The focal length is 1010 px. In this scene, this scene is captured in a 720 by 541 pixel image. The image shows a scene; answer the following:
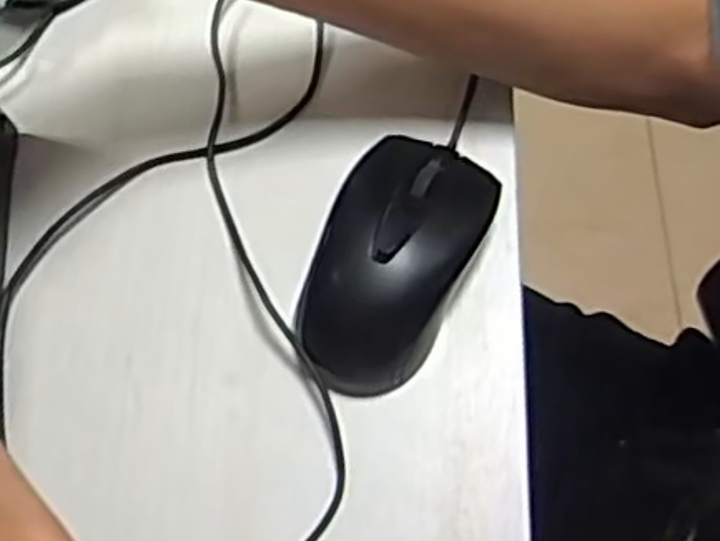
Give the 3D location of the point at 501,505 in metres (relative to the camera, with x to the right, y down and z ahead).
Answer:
(0.054, 0.090, 0.386)

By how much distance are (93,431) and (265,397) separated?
2.59 inches

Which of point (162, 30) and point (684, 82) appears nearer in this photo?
point (684, 82)

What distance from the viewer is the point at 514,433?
15.54 inches

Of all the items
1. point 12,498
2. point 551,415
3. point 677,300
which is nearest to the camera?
point 12,498

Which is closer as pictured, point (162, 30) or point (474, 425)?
point (474, 425)

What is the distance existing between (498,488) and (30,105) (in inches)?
10.11

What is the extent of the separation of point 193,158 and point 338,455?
5.56 inches

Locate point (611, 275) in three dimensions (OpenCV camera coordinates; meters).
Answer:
(0.288, 0.006, 1.150)

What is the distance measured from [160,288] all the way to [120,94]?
0.310ft

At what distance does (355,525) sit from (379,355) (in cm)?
6.4

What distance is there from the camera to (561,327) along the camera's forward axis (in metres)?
0.651

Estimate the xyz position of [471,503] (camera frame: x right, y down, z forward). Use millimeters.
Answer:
(43, 89, 385)

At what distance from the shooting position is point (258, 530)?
0.378 meters

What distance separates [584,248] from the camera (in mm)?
1133

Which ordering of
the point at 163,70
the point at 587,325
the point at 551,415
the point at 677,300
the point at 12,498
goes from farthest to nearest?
the point at 677,300, the point at 587,325, the point at 551,415, the point at 163,70, the point at 12,498

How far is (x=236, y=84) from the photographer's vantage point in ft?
1.472

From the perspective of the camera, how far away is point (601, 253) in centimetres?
114.0

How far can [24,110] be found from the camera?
445 mm

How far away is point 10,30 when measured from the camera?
0.458 m

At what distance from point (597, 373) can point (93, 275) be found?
33.1cm

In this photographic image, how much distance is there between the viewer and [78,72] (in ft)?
1.473

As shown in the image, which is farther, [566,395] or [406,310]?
[566,395]
